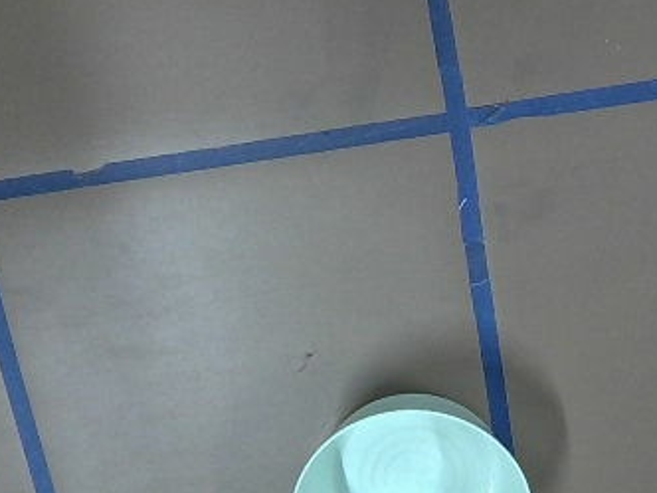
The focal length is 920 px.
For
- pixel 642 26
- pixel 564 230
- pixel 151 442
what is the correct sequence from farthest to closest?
pixel 151 442, pixel 564 230, pixel 642 26

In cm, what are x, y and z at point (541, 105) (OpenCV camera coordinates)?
(10.2, -6.8, 43.5)

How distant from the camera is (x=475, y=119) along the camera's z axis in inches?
17.34

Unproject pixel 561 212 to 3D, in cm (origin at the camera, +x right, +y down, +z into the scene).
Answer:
(11.5, -1.7, 44.8)

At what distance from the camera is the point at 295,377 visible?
0.485 m

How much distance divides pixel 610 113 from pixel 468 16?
8.4 centimetres

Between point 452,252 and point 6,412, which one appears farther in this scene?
point 6,412

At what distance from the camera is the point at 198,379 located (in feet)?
1.613

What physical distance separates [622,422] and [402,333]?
12.6 cm

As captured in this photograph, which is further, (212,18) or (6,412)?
(6,412)

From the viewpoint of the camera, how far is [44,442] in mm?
511

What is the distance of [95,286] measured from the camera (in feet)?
1.589

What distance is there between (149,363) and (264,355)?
0.194 feet

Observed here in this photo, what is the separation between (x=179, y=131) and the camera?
0.458 meters

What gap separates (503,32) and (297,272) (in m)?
0.156

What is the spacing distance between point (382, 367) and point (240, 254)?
0.093 meters

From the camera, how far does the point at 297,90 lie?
1.465 feet

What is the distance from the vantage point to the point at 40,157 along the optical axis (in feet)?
1.541

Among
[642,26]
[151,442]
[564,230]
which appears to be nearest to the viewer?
[642,26]

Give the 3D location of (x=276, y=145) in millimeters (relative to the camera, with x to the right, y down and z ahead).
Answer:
(-25, -49, 455)

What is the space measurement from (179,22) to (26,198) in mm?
117

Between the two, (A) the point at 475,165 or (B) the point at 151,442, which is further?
(B) the point at 151,442

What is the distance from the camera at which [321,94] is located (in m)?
0.446
